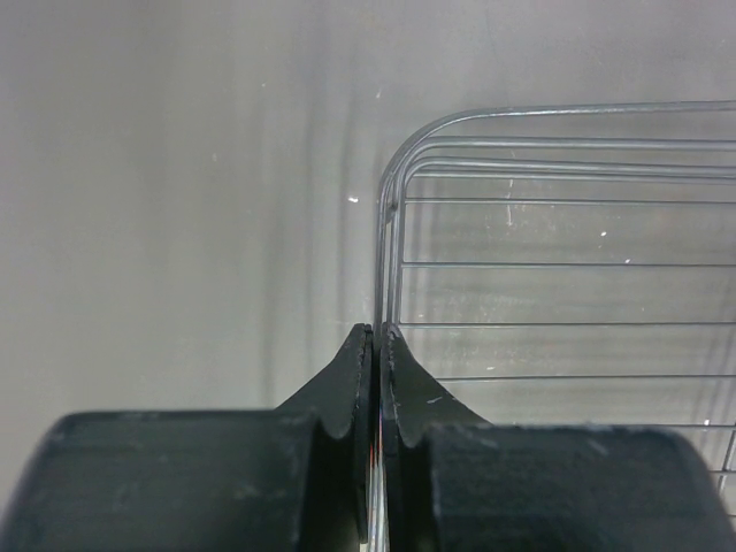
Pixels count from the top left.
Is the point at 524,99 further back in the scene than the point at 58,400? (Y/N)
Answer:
N.
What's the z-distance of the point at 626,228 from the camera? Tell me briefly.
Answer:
Looks like 22.9 centimeters.
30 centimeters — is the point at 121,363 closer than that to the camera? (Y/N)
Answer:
Y.
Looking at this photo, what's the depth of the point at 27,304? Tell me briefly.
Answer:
It's roughly 22.6 centimeters from the lens.
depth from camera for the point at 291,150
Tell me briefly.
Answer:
Estimated at 21.1 centimeters.
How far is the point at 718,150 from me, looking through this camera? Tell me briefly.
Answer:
22.0 centimeters, roughly.
